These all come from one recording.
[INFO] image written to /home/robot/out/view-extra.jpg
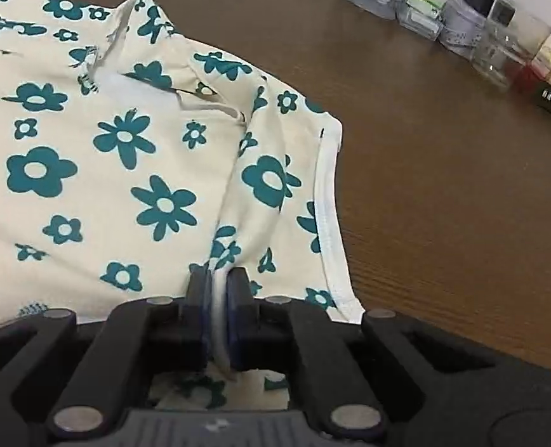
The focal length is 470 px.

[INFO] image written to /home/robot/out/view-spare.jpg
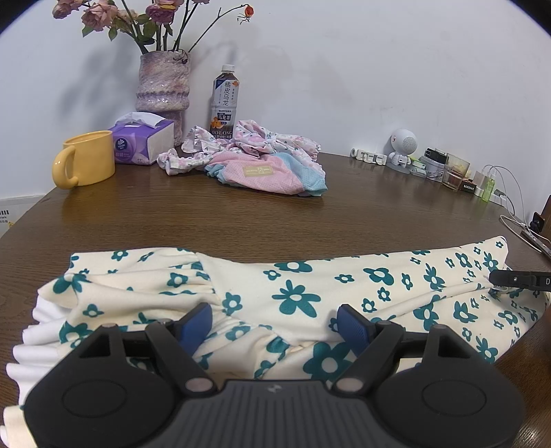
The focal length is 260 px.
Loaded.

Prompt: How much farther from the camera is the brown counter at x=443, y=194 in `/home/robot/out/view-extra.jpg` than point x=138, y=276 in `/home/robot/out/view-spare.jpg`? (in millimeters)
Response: 153 mm

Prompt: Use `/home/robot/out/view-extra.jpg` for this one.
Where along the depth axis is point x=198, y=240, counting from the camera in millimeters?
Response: 189 mm

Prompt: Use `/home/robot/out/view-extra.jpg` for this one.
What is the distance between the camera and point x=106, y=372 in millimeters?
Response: 70 mm

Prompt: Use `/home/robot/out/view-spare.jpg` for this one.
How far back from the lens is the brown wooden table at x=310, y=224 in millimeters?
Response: 302 mm

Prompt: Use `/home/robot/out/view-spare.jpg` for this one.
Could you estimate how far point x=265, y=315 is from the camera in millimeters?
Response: 155 mm

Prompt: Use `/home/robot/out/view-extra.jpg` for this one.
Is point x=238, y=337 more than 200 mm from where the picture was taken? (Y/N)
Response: N

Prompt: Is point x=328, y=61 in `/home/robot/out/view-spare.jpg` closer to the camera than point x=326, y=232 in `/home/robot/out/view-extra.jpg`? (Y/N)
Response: N

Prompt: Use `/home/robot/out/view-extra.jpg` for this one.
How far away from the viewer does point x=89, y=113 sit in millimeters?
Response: 211 mm

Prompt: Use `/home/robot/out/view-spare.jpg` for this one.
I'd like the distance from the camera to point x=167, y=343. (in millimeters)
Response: 78 mm

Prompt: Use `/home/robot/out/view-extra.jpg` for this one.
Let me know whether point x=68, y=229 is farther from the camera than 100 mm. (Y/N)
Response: Y

